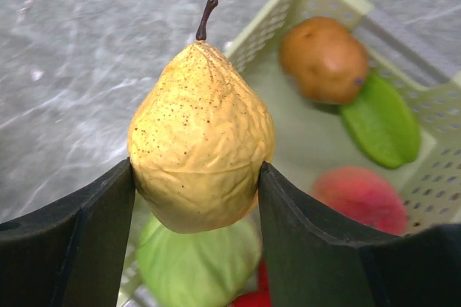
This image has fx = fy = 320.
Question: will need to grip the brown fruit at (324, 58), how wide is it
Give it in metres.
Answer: Approx. 0.079 metres

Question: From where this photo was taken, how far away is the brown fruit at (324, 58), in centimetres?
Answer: Approx. 25.2 centimetres

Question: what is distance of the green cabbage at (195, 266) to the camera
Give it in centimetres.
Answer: Approx. 21.8 centimetres

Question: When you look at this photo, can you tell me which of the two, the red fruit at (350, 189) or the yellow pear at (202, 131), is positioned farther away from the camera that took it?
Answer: The red fruit

